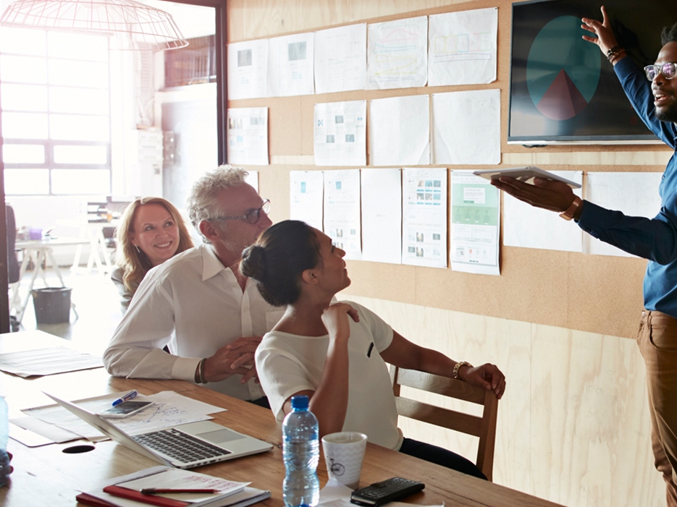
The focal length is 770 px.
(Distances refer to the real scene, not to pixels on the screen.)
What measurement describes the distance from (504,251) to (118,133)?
7.78 m

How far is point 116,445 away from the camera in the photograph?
1.75 meters

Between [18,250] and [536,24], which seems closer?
[536,24]

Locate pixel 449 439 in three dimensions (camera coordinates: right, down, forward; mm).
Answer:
(486, 814, 3353)

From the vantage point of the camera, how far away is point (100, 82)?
9950 mm

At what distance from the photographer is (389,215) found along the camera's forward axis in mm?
3530

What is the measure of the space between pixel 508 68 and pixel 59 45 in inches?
308

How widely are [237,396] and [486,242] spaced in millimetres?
1240

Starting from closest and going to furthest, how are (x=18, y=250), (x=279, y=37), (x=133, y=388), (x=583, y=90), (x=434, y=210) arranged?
(x=133, y=388)
(x=583, y=90)
(x=434, y=210)
(x=279, y=37)
(x=18, y=250)

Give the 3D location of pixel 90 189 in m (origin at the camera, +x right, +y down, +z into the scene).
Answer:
(-3.16, -0.83, 10.12)

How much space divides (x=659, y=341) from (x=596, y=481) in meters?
0.86

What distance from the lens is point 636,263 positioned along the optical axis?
8.60ft

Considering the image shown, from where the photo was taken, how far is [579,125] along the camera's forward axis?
272 cm

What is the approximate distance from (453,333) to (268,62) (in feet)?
5.94

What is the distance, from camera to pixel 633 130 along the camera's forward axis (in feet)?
8.41

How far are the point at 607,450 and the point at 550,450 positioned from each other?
26 centimetres

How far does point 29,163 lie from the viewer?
9.53 meters

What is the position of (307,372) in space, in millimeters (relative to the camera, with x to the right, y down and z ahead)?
(-74, 291, 1892)

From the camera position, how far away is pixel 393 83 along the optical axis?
11.4 ft

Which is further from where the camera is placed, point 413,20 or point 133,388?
point 413,20

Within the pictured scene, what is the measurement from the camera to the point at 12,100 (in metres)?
8.77

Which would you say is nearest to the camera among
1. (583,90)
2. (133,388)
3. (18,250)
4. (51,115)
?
(133,388)

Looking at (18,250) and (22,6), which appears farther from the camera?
(18,250)
